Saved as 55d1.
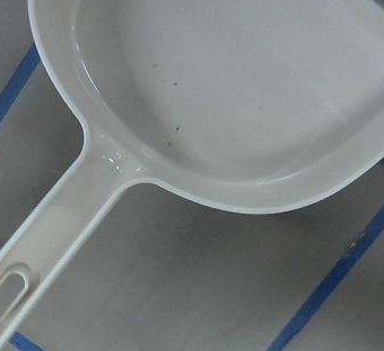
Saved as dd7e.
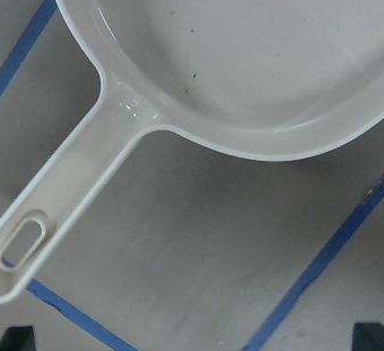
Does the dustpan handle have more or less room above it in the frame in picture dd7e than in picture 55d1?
less
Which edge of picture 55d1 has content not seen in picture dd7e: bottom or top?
top
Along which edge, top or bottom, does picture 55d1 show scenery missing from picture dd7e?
top
